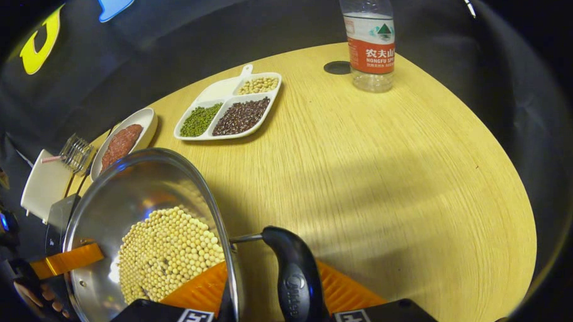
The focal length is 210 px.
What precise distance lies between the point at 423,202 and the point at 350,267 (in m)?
0.09

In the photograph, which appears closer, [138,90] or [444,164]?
[444,164]

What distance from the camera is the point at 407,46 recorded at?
373 mm

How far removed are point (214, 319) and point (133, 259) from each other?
20.1 cm

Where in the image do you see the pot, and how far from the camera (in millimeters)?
(152, 235), 181 millimeters

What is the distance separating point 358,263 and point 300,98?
0.790ft

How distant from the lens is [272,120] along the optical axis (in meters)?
0.26

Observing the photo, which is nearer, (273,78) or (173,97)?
(273,78)

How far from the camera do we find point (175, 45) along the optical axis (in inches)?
13.97

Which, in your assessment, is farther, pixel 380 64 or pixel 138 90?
pixel 138 90

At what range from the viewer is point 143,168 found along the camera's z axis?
17.7cm

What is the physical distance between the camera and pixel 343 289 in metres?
0.09

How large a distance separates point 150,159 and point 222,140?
107 millimetres

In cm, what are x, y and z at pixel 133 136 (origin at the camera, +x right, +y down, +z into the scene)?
(-31.9, -6.7, 33.5)

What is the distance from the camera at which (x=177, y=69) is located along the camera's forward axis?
408mm

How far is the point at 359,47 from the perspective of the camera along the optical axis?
0.20 metres

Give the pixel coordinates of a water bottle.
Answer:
(369, 27)

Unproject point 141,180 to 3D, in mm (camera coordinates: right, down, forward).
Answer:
(-164, 22, 186)

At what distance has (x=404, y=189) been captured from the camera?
0.16 m
